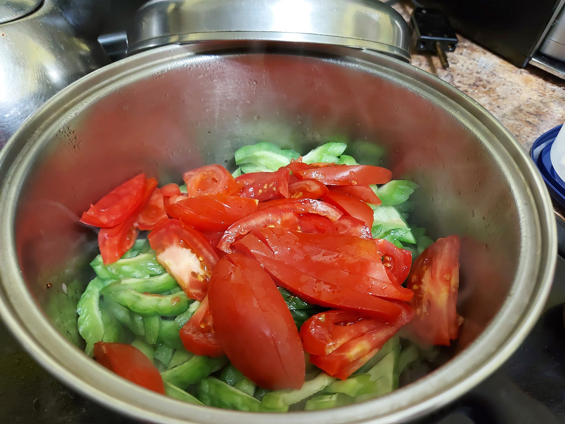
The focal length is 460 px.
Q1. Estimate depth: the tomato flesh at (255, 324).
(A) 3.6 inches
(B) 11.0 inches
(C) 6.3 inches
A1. (C) 6.3 inches

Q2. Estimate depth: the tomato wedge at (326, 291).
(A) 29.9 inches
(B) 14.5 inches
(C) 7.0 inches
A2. (C) 7.0 inches

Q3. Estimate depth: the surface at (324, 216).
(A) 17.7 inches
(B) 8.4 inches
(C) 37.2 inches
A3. (B) 8.4 inches

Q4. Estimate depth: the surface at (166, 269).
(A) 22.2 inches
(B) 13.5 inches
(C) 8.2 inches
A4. (C) 8.2 inches

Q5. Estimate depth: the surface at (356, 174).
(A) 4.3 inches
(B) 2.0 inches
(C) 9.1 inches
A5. (C) 9.1 inches

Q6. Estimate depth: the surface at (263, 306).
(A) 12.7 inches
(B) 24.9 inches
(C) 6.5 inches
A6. (C) 6.5 inches

